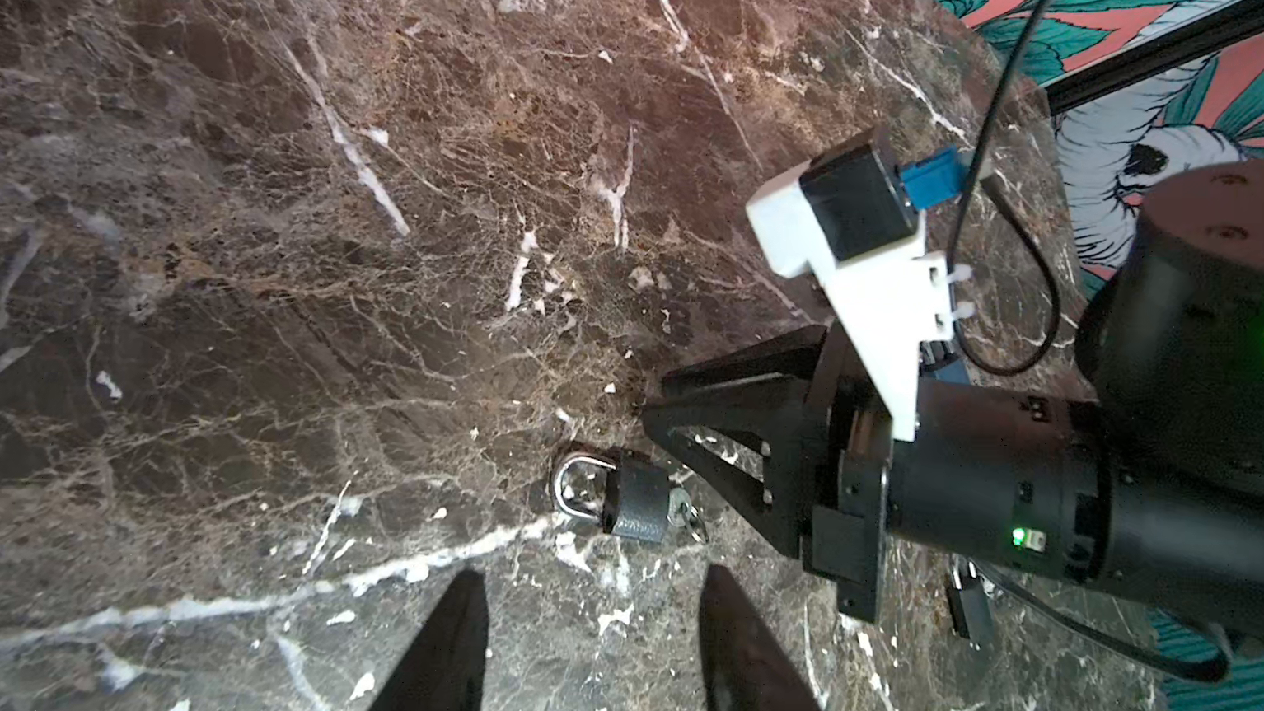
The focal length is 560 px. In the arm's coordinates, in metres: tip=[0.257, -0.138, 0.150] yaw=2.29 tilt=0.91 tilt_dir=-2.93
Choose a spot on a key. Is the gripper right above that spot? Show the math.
Key: pixel (685, 513)
Where the gripper would land: (381, 524)
Error right in the picture ≈ 0.146 m
Error up in the picture ≈ -0.003 m
Picture right, in the arm's axes = (cos(yaw), sin(yaw)) = (cos(2.29), sin(2.29)) = (-0.659, 0.752)
Picture up, in the arm's axes = (-sin(yaw), cos(yaw)) = (-0.752, -0.659)
Move = error right * picture right + error up * picture up = 0.146 * (-0.659, 0.752) + (-0.003) * (-0.752, -0.659) = (-0.094, 0.112) m
Target = tip + move = (0.257, -0.138) + (-0.094, 0.112) = (0.163, -0.026) m
Distance to move = sqrt((-0.094)^2 + 0.112^2) = 0.146 m
Lined up (within 0.02 m)? 0.146 >= 0.02, so no
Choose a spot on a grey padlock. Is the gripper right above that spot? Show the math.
Grey padlock: pixel (624, 499)
Where the gripper would land: (381, 524)
Error right in the picture ≈ 0.102 m
Error up in the picture ≈ 0.005 m
Picture right, in the arm's axes = (cos(yaw), sin(yaw)) = (cos(2.29), sin(2.29)) = (-0.659, 0.752)
Picture up, in the arm's axes = (-sin(yaw), cos(yaw)) = (-0.752, -0.659)
Move = error right * picture right + error up * picture up = 0.102 * (-0.659, 0.752) + 0.005 * (-0.752, -0.659) = (-0.071, 0.073) m
Target = tip + move = (0.257, -0.138) + (-0.071, 0.073) = (0.186, -0.065) m
Distance to move = sqrt((-0.071)^2 + 0.073^2) = 0.102 m
Lined up (within 0.02 m)? 0.102 >= 0.02, so no
